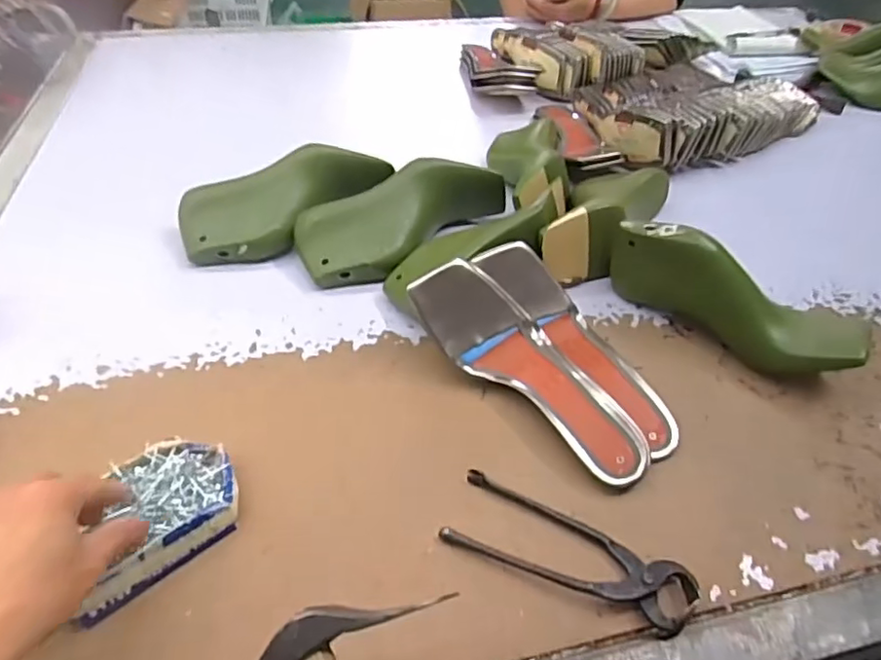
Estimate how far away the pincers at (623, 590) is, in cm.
41.1
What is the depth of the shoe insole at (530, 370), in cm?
50.4
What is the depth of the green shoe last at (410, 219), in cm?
64.4
